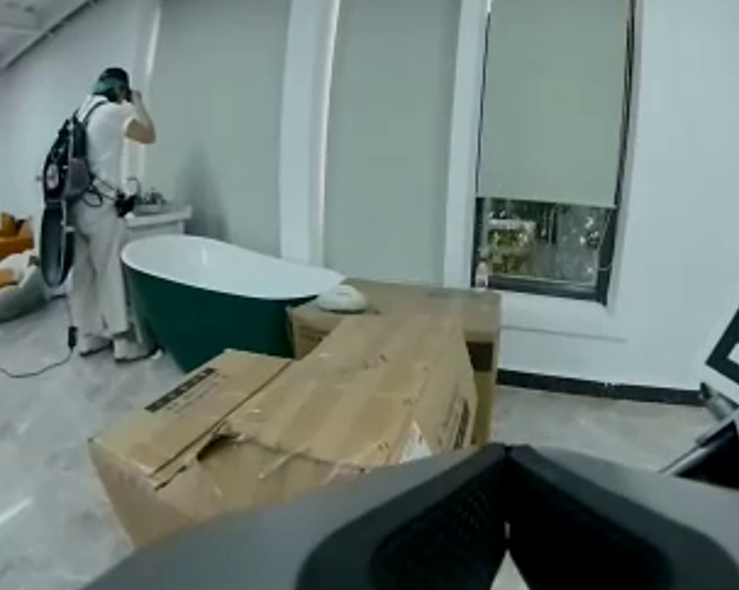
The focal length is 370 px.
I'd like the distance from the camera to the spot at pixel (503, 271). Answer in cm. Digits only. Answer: 194
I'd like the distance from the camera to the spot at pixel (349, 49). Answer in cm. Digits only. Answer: 188
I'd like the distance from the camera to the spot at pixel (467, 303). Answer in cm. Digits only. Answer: 145
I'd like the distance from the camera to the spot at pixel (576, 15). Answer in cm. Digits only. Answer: 131
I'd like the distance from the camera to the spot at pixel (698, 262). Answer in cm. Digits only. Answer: 122
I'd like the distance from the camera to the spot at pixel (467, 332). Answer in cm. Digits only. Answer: 120
